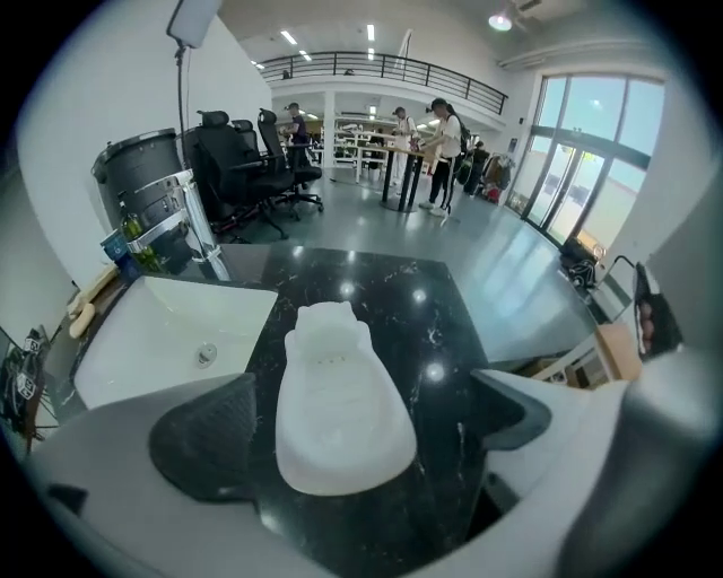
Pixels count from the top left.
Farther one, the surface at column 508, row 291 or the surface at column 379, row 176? The surface at column 379, row 176
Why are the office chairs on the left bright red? The office chairs on the left are black, not bright red.
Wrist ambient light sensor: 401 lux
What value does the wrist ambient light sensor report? The wrist ambient light sensor reports 401 lux.
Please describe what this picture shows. A wide-angle view from a gripper shows a white object resting on a dark glossy counter beside a sink, with office chairs, people standing at tables and large glass doors in a spacious room behind.
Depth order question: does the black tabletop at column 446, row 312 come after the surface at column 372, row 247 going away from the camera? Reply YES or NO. NO
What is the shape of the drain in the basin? Round.
